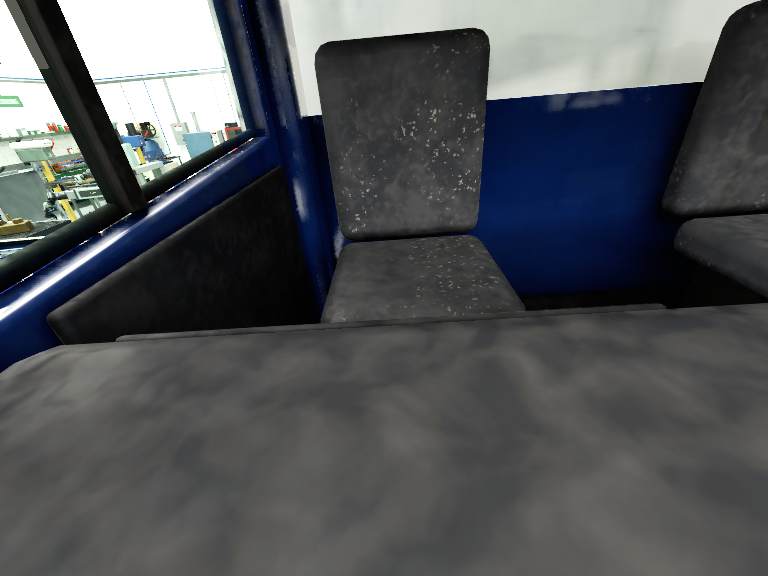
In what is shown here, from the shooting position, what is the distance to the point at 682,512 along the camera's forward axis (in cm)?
13.2

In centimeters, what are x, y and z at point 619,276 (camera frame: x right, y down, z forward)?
(102.3, -5.0, 141.8)

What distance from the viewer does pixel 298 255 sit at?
3.566ft

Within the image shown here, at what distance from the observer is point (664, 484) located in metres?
0.141

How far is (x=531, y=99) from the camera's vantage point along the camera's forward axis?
3.553 ft

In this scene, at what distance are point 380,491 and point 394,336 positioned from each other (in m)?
0.110

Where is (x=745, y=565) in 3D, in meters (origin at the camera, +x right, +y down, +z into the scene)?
(0.129, 0.099, 0.116)

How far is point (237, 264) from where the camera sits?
66.4 centimetres

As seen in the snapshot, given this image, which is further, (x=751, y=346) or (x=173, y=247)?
(x=173, y=247)

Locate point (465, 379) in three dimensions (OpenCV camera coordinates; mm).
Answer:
(50, 56, 201)

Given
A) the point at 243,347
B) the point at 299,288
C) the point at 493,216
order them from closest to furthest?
the point at 243,347 → the point at 299,288 → the point at 493,216

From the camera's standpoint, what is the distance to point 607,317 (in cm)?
24.7

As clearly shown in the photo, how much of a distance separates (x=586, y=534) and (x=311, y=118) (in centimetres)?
123.8

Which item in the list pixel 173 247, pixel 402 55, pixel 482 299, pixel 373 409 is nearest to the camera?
pixel 373 409

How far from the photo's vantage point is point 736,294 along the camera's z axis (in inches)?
39.69

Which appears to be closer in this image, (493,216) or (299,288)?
(299,288)

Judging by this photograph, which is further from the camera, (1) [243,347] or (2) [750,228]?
(2) [750,228]

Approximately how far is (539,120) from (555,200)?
302 mm

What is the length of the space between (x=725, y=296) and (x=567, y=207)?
556 millimetres

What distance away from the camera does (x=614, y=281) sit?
143.0 centimetres

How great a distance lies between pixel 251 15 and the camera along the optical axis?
0.872 meters

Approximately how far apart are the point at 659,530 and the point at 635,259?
1.586 m

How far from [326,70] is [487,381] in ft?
3.254
